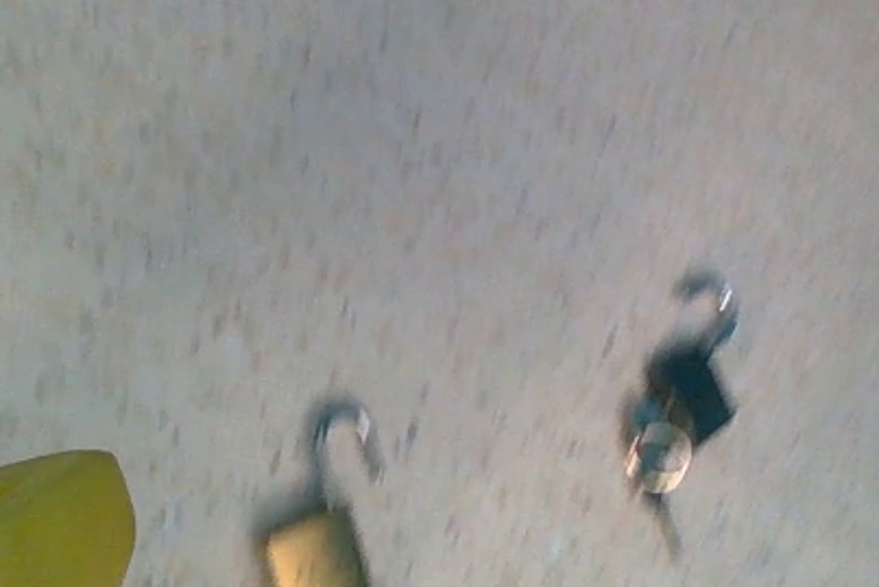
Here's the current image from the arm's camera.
Seen from the camera, does reaching the brass padlock at pixel <312, 568> from its right put the hand between the black padlock at pixel <685, 389> and the brass padlock at pixel <312, 568>?
Answer:
yes
A horizontal scan of the image sees the brass padlock at pixel <312, 568> before the black padlock at pixel <685, 389>. At which edge, left or right, does the scan finish?
Answer:
right
Suppose the picture is drawn on a screen starting at its bottom row. Which shows up first, the brass padlock at pixel <312, 568> or the black padlock at pixel <685, 389>?
Answer:
the brass padlock
